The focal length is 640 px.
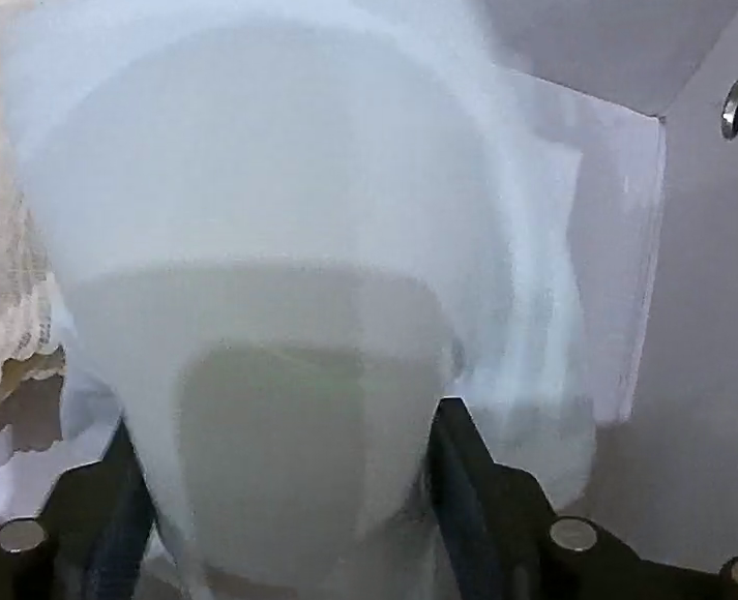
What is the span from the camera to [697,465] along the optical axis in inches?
5.06

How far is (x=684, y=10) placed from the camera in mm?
167

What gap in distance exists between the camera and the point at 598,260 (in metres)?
0.21

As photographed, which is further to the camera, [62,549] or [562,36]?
[562,36]

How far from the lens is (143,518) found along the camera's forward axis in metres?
0.09

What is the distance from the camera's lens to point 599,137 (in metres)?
0.22

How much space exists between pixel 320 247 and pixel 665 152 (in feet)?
0.56

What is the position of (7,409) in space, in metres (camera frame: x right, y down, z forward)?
(-0.116, 0.038, 0.182)

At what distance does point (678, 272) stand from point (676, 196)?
1.28 inches

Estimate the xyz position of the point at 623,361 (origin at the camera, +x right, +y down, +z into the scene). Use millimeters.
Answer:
(83, 21, 196)

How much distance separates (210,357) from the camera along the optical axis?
0.10m

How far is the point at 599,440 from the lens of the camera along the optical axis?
188 millimetres

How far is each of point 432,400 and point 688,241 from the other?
0.12 m

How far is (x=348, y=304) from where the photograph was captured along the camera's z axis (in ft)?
0.34

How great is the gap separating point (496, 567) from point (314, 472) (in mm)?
37

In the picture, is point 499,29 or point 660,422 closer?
point 660,422

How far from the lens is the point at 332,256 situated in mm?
104

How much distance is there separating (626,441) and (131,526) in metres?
0.15

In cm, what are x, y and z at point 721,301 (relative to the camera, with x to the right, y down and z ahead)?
(8.9, 0.2, 14.3)

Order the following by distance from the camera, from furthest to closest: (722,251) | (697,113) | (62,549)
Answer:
(697,113) → (722,251) → (62,549)

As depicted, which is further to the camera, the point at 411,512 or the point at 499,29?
the point at 499,29

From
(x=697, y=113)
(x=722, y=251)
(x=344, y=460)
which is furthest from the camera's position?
(x=697, y=113)

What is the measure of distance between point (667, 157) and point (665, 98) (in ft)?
0.07
